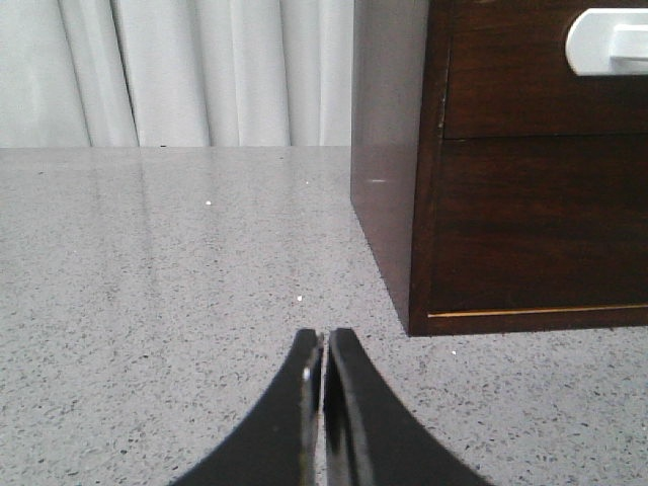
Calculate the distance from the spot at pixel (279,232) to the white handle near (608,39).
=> About 284 mm apart.
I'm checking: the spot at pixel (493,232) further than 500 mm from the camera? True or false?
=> false
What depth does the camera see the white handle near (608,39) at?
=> Roughly 236 mm from the viewpoint.
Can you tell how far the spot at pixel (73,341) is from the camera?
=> Roughly 291 mm from the viewpoint.
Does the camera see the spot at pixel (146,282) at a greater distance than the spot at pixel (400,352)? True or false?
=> true
